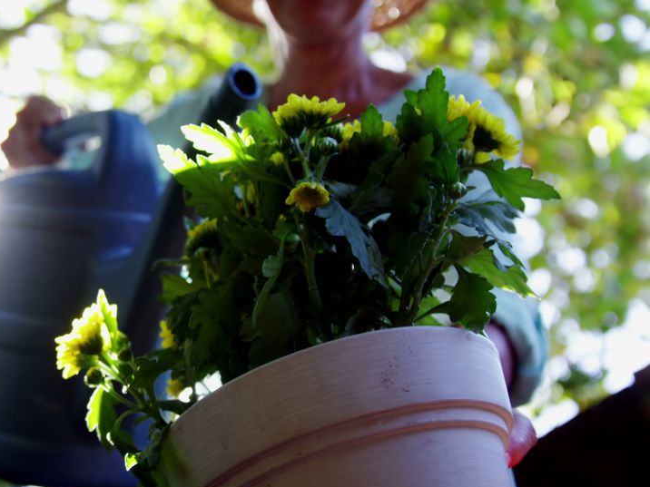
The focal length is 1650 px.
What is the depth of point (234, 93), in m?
1.170
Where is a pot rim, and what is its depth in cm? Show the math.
Pixel: (329, 343)
Opposite edges: (171, 425), (486, 336)
Apparent size = √((486 − 171)² + (425 − 336)²) = 327 px
Physical size ≈ 18.8 cm
Depth = focal length × physical size / apparent size = 1650 × 18.8 / 327 = 94.9 cm
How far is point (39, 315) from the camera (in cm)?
135.9
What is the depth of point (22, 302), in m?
1.362
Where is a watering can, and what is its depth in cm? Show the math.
Pixel: (57, 284)
Opposite edges: (1, 478), (240, 63)
Apparent size = √((240 − 1)² + (478 − 63)²) = 479 px
Physical size ≈ 39.5 cm
Depth = focal length × physical size / apparent size = 1650 × 39.5 / 479 = 136.1 cm
